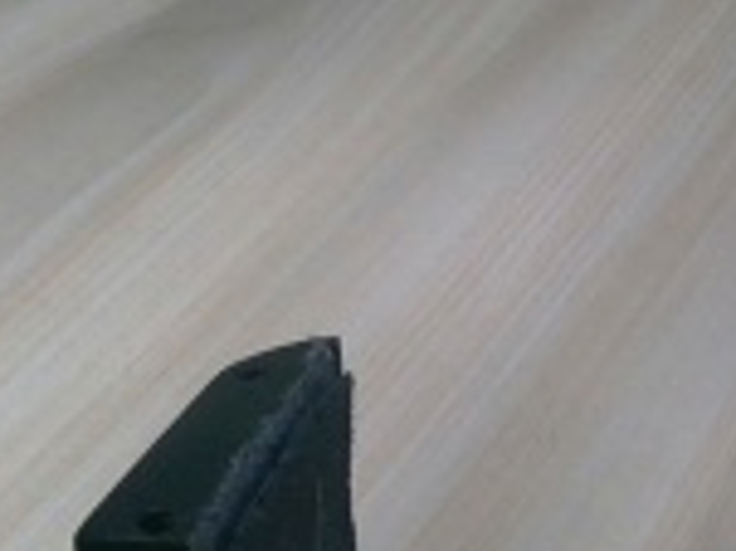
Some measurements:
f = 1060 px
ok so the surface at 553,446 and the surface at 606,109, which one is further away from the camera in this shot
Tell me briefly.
It would be the surface at 606,109.

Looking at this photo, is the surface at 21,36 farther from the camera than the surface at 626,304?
Yes

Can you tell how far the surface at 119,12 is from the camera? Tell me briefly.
The depth is 25.1 cm.

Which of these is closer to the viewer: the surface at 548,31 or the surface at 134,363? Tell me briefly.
The surface at 134,363 is closer to the camera.

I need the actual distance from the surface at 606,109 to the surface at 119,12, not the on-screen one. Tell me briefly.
Around 11.0 cm, point to point.

